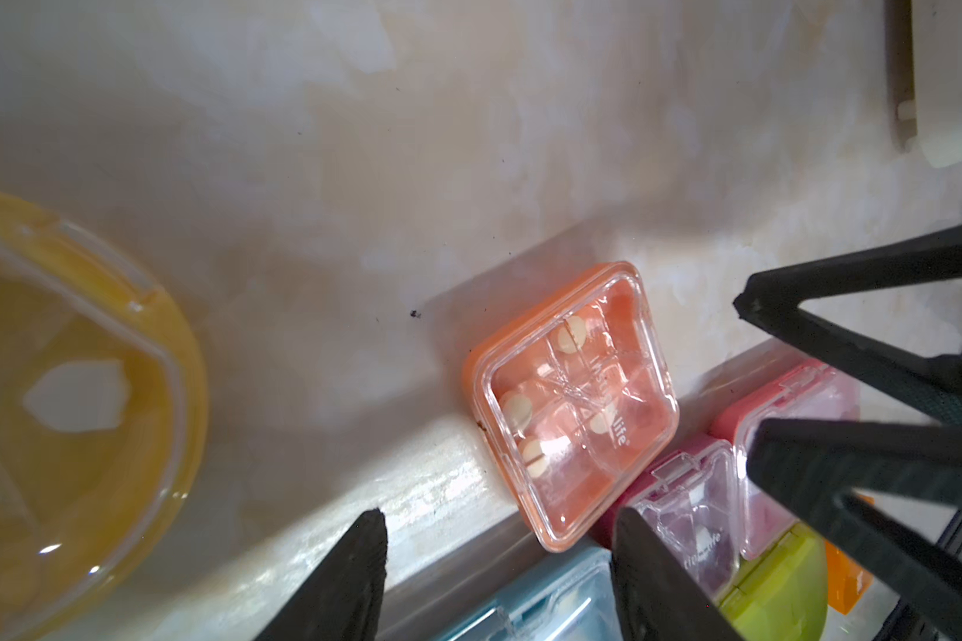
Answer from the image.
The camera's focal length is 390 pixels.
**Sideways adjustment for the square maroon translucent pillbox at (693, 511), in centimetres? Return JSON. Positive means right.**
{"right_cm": 8.2}

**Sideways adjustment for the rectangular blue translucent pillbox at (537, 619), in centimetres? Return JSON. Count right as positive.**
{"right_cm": 1.4}

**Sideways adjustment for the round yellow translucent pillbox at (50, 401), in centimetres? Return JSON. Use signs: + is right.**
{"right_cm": -8.2}

